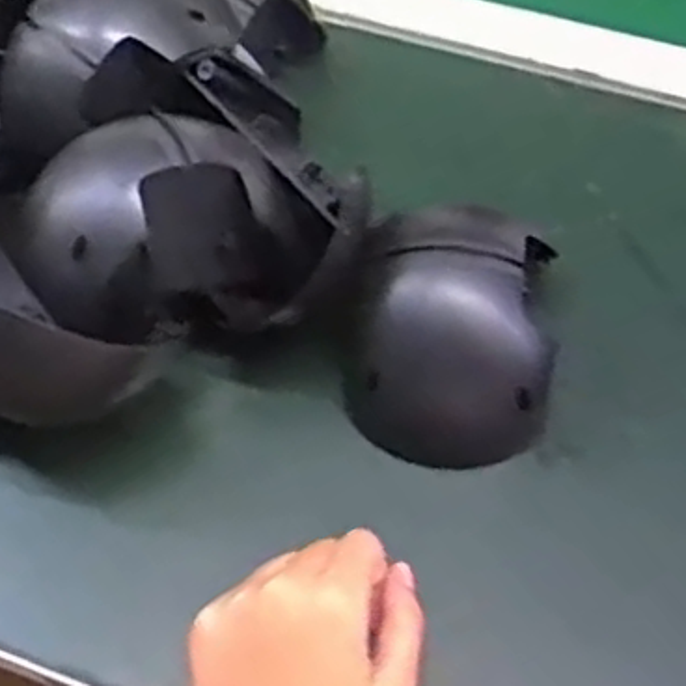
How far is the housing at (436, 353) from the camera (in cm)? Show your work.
Endpoints: (449, 206), (449, 469)
True size ≈ 11.8 cm
Apparent size = 469 − 206 = 263 px
Focal length ≈ 1150 px
Depth = focal length × true size ÷ apparent size = 1150 × 11.8 ÷ 263 = 51.6 cm
